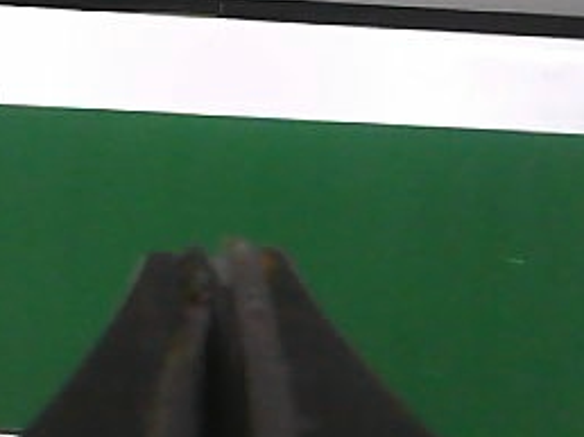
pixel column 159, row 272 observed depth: 11.2 centimeters.
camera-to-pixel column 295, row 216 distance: 40.8 centimeters.
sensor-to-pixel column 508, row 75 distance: 59.5 centimeters.
